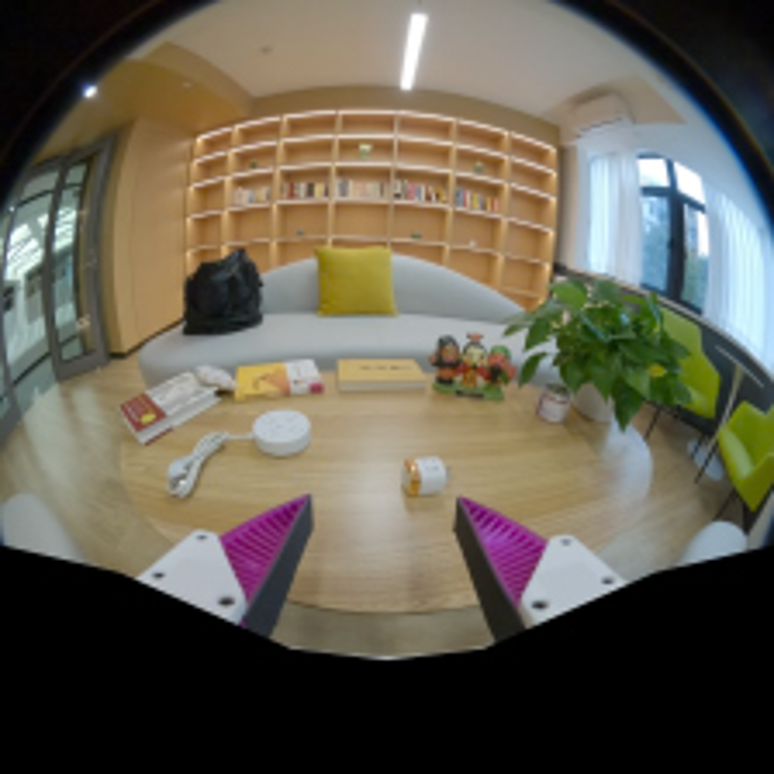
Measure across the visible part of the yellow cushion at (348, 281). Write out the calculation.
Real span ≈ 36.6 cm
Endpoints: (319, 281), (392, 281)
Apparent span = 392 − 319 = 73 px
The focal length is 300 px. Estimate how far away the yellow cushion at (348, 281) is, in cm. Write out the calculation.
Distance = focal length × real span / apparent span = 300 × 36.6 / 73 = 150.4 cm
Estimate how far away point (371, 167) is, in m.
2.265
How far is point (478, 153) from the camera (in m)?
2.187
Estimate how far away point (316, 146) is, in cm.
219.8
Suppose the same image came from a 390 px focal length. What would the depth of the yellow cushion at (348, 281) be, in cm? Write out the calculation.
Distance = focal length × real span / apparent span = 390 × 36.6 / 73 = 195.5 cm
